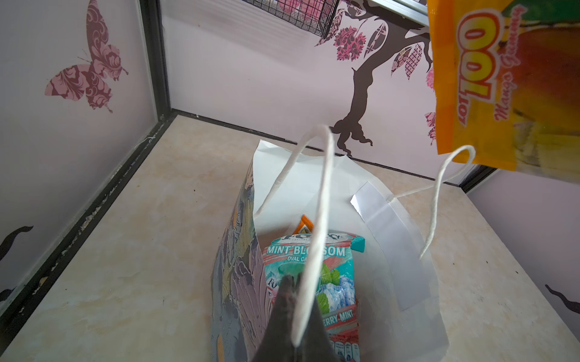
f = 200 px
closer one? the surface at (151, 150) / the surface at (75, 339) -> the surface at (75, 339)
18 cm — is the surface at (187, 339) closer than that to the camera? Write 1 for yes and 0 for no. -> 0
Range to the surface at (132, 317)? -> 28.9 cm
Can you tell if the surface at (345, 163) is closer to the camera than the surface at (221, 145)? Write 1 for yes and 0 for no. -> 1
